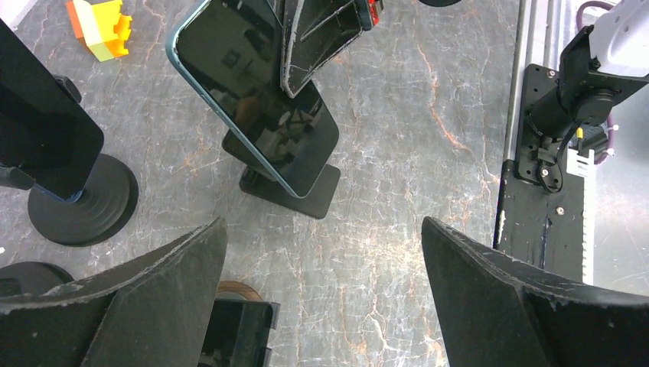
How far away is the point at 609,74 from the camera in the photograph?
0.344 metres

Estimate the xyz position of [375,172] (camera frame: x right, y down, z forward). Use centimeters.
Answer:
(6.0, -1.6, 43.8)

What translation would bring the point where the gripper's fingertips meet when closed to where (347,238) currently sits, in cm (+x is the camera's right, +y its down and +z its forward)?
(2.3, 4.7, 25.7)

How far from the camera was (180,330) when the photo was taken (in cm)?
10.2

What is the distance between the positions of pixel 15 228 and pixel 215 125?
0.250m

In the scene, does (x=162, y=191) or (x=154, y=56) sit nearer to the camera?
(x=162, y=191)

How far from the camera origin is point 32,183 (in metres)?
0.223

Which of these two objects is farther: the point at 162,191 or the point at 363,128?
the point at 363,128

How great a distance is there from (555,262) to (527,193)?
94 mm

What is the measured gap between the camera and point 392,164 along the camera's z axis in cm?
44.4

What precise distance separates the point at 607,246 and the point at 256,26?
1.666ft

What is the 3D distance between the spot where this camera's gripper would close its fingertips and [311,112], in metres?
0.126

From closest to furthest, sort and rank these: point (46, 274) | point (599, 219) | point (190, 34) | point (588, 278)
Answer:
point (190, 34)
point (46, 274)
point (588, 278)
point (599, 219)

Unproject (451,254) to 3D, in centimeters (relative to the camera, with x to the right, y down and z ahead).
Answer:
(4.2, 2.4, 11.3)

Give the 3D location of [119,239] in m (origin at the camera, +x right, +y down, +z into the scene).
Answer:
(-0.244, 0.064, 0.380)

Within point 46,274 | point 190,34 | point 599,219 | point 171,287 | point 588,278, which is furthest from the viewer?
point 599,219

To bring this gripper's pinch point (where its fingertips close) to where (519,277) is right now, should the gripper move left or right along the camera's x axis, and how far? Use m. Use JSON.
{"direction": "right", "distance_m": 0.049}

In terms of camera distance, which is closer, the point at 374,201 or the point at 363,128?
the point at 374,201

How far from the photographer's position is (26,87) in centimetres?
20.5

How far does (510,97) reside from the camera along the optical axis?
49.9 centimetres

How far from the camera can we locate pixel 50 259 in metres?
0.366

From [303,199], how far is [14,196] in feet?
1.105

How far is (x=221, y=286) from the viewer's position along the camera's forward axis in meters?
0.367

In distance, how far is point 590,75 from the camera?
35.1 centimetres

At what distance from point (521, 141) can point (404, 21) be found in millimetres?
258

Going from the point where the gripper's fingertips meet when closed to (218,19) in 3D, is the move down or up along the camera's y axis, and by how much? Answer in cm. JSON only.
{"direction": "up", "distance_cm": 10.4}

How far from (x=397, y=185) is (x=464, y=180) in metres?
0.094
